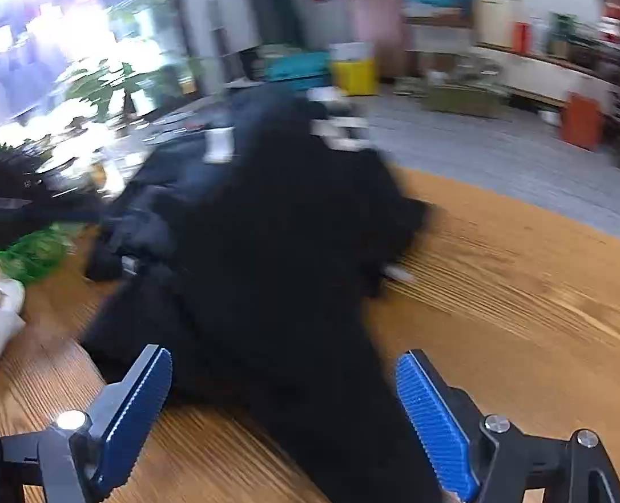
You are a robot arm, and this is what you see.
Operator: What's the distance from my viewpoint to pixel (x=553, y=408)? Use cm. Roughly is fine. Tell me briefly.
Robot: Pixel (x=553, y=408) lies at roughly 22cm from the camera.
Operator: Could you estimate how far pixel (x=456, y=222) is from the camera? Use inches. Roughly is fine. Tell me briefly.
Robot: The estimated depth of pixel (x=456, y=222) from the camera is 16in.
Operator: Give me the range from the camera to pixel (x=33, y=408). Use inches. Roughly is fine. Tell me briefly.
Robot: The z-distance from the camera to pixel (x=33, y=408) is 9in.
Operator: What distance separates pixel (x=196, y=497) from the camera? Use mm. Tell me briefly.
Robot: Pixel (x=196, y=497) lies at roughly 186mm from the camera.
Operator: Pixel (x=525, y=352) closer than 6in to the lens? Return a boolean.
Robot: False
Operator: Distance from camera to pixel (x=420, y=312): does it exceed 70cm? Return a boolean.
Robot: False
